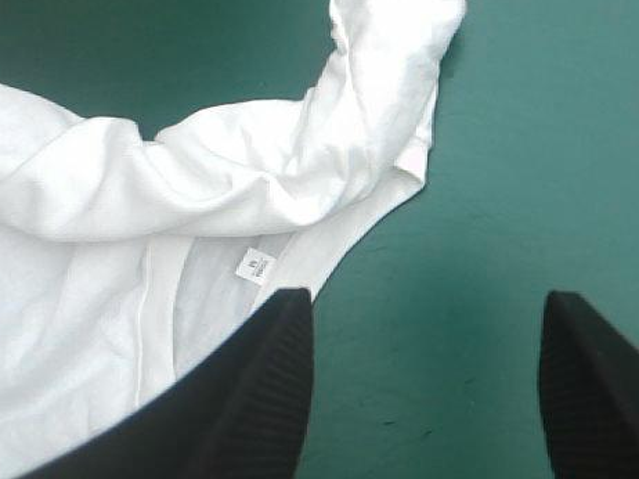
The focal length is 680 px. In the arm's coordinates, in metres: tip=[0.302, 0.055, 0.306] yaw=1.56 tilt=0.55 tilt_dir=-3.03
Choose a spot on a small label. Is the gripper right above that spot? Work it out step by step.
Small label: at (256, 266)
Where the gripper would land: (449, 305)
Offset right in the picture ≈ -0.095 m
Offset up in the picture ≈ 0.017 m
Picture right, in the arm's axes = (cos(yaw), sin(yaw)) = (cos(1.56), sin(1.56)) = (0.011, 1.000)
Picture up, in the arm's axes = (-sin(yaw), cos(yaw)) = (-1.000, 0.011)
Move = offset right × picture right + offset up × picture up = -0.095 × (0.011, 1.000) + 0.017 × (-1.000, 0.011) = (-0.018, -0.095) m
Target = tip + move = (0.302, 0.055) + (-0.018, -0.095) = (0.284, -0.040) m
Length of the move = √((-0.018)² + (-0.095)²) = 0.097 m
Lined up (within 0.02 m)? 0.097 ≥ 0.02, so no
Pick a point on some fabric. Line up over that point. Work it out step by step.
Fabric: at (114, 236)
Where the gripper would land: (449, 305)
Offset right in the picture ≈ -0.169 m
Offset up in the picture ≈ 0.031 m
Picture right, in the arm's axes = (cos(yaw), sin(yaw)) = (cos(1.56), sin(1.56)) = (0.011, 1.000)
Picture up, in the arm's axes = (-sin(yaw), cos(yaw)) = (-1.000, 0.011)
Move = offset right × picture right + offset up × picture up = -0.169 × (0.011, 1.000) + 0.031 × (-1.000, 0.011) = (-0.033, -0.169) m
Target = tip + move = (0.302, 0.055) + (-0.033, -0.169) = (0.269, -0.114) m
Length of the move = √((-0.033)² + (-0.169)²) = 0.172 m
Lined up to begin with (within 0.02 m)? 0.172 ≥ 0.02, so no
